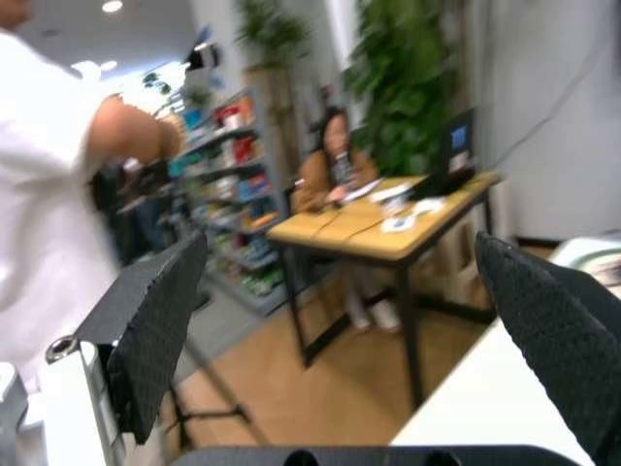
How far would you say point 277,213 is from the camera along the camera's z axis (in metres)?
2.770

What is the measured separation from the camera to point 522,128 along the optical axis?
90.60 inches

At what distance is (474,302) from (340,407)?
1091mm

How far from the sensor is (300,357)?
2.146 m

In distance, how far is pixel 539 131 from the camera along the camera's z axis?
222.7cm

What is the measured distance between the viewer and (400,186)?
1.834 m

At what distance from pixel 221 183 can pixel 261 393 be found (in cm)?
175.7

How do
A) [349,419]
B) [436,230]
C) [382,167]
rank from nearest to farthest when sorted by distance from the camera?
[436,230] < [349,419] < [382,167]

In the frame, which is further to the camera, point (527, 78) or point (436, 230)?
point (527, 78)

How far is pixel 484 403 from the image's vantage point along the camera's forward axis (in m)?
0.520

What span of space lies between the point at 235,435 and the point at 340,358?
0.718m

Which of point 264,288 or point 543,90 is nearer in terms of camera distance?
point 543,90

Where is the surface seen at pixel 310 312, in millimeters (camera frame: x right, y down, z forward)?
(17, 477, 2597)

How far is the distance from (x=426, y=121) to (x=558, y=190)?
3.247 feet

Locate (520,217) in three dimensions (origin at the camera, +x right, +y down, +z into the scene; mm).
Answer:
(1677, -100, 2464)

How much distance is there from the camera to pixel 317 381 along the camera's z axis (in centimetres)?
191.8

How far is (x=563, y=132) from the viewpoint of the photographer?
2.124 meters
